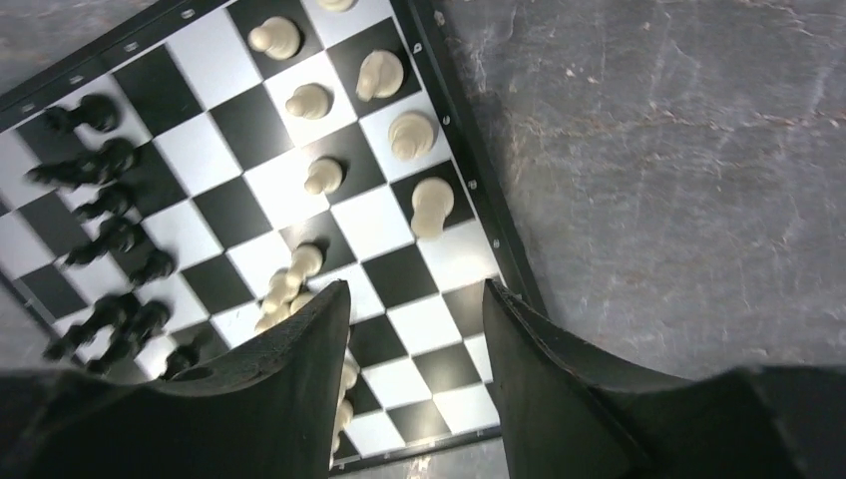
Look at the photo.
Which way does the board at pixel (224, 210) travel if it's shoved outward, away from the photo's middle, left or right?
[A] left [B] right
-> A
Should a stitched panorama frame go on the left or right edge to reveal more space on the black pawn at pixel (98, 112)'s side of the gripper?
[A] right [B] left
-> B
